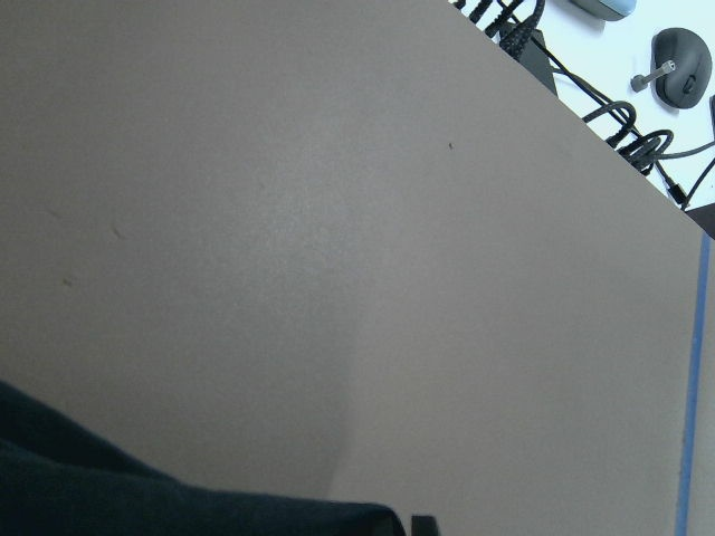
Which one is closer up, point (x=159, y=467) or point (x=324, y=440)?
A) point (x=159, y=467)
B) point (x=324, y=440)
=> A
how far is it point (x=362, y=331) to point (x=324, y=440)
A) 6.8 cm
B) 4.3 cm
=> B
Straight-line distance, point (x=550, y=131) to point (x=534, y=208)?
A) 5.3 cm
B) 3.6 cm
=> A
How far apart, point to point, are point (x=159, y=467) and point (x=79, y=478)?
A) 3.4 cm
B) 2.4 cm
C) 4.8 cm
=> B
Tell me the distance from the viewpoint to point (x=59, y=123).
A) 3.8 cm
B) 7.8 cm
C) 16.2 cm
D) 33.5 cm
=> C
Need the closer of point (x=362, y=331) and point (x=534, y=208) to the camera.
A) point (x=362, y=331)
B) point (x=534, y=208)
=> A
